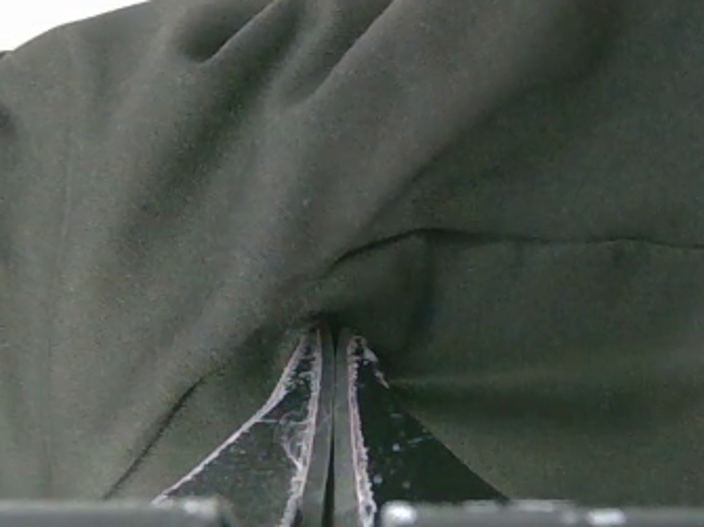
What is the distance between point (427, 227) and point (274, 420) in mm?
49

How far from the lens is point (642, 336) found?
140mm

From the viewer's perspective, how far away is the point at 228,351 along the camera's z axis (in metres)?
0.15

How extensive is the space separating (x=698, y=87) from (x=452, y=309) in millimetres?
54

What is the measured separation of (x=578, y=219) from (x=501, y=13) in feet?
0.12

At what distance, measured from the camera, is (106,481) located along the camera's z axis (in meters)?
0.17

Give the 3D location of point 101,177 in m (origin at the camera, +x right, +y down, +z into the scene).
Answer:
(-0.044, -0.015, 0.145)

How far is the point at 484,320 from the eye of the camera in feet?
0.47

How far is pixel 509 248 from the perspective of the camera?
0.14 meters

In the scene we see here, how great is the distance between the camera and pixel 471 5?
124 mm

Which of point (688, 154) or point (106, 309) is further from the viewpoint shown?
point (106, 309)

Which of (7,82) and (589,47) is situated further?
(7,82)

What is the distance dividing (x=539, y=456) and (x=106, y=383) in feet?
0.27

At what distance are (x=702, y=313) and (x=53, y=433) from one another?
0.413 feet

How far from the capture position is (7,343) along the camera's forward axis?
0.530 ft

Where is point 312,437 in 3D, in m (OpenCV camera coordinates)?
(-0.005, 0.020, 0.097)

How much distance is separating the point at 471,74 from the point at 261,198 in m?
0.04

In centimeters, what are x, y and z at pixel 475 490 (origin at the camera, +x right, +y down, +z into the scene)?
(1.2, 2.2, 8.1)

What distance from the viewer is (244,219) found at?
141 mm

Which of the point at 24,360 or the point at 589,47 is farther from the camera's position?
the point at 24,360

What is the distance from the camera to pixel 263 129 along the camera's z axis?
0.14 m
